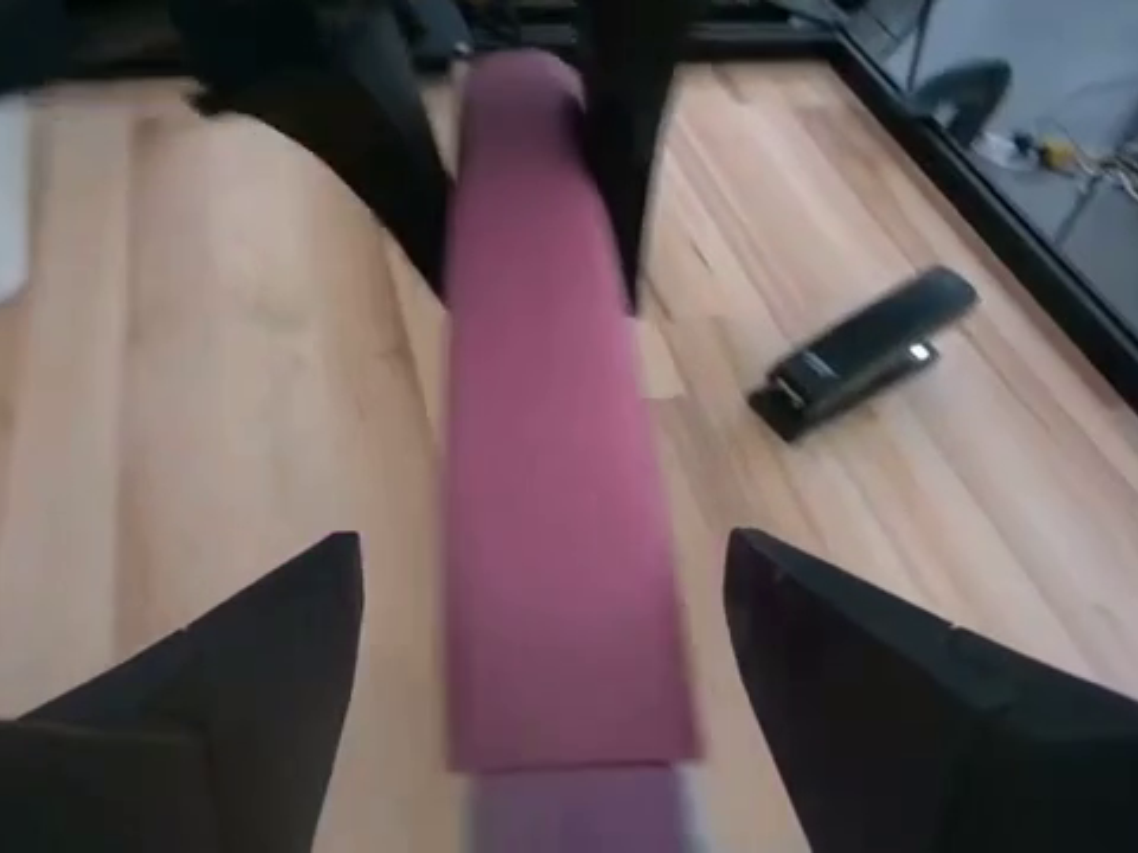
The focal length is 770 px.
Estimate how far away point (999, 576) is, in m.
0.351
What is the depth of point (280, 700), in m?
0.072
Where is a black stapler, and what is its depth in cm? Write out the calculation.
Position in the image: (864, 351)
Edge pixels: (762, 417), (973, 289)
Apparent span = sqrt((973 - 762)**2 + (417 - 289)**2) = 247 px
Real span ~ 12.3 cm
Distance = focal length * real span / apparent span = 770 * 12.3 / 247 = 38.3 cm
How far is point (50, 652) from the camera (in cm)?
28.8
